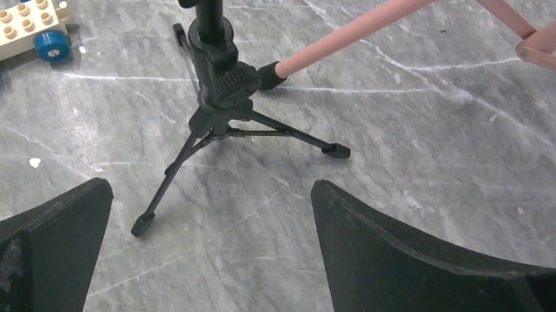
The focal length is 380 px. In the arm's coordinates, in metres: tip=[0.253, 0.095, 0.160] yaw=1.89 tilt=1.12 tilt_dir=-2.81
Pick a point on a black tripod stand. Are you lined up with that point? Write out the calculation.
Black tripod stand: pixel (229, 79)
Spot straight below the gripper: (219, 215)
Offset right in the image ~ 0.009 m
Offset up in the image ~ 0.043 m
Image right, in the arm's axes = (cos(yaw), sin(yaw)) = (cos(1.89), sin(1.89)) = (-0.314, 0.949)
Image up, in the arm's axes = (-sin(yaw), cos(yaw)) = (-0.949, -0.314)
Move = offset right * image right + offset up * image up = 0.009 * (-0.314, 0.949) + 0.043 * (-0.949, -0.314) = (-0.044, -0.005) m
Goal = tip + move = (0.253, 0.095) + (-0.044, -0.005) = (0.209, 0.090) m
Distance to move = sqrt((-0.044)**2 + (-0.005)**2) = 0.044 m
Lined up (within 0.02 m)? 0.044 >= 0.02, so no
